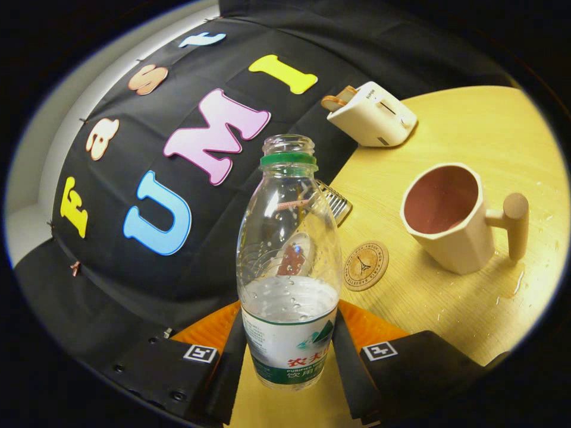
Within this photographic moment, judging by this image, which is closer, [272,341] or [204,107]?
[272,341]

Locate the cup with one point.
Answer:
(449, 217)

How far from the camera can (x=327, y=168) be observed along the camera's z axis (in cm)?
66.7

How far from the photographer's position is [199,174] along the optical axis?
0.62 m

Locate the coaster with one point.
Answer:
(365, 265)

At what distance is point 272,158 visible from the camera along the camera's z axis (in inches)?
3.95

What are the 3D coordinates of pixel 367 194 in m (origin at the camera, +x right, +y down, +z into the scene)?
(0.194, -0.056, 0.434)

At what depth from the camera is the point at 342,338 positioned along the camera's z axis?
3.27 inches

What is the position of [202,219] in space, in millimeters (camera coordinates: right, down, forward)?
(-297, 18, 655)

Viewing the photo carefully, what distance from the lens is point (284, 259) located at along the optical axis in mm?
92

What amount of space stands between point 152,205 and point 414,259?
0.80 m

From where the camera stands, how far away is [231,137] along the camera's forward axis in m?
0.60

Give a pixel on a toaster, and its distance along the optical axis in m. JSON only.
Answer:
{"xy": [372, 116], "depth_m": 0.369}

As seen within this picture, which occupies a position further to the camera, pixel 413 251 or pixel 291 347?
pixel 413 251

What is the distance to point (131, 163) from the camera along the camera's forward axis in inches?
22.31

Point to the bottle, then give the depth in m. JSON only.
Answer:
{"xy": [289, 261], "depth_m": 0.092}

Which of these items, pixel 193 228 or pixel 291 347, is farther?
pixel 193 228

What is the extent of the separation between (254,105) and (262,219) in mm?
664

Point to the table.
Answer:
(476, 131)

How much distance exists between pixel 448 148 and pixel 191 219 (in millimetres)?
783

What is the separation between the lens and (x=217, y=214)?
65.9 cm

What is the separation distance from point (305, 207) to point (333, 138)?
0.65 metres
